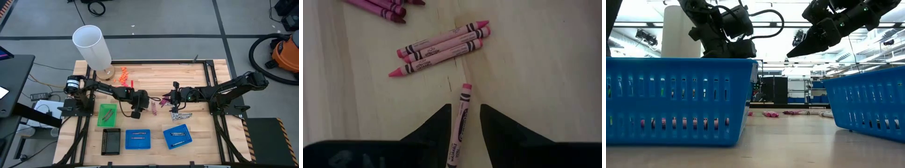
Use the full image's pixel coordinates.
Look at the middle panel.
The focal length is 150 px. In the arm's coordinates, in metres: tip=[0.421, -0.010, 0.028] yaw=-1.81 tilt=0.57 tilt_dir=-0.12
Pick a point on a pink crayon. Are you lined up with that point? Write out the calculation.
Pink crayon: at (461, 117)
Going straight down, the gripper lands at: (467, 113)
Error right in the image ≈ -0.005 m
Error up in the image ≈ -0.004 m
Image right, in the arm's axes = (cos(yaw), sin(yaw)) = (cos(-1.81), sin(-1.81)) = (-0.237, -0.972)
Image up, in the arm's axes = (-sin(yaw), cos(yaw)) = (0.972, -0.237)
Move = error right × image right + error up × image up = -0.005 × (-0.237, -0.972) + (-0.004) × (0.972, -0.237) = (-0.003, 0.006) m
Goal = tip + move = (0.421, -0.010) + (-0.003, 0.006) = (0.418, -0.004) m
Distance to move = √((-0.003)² + 0.006²) = 0.007 m
Lined up (within 0.02 m)? 0.007 < 0.02, so yes
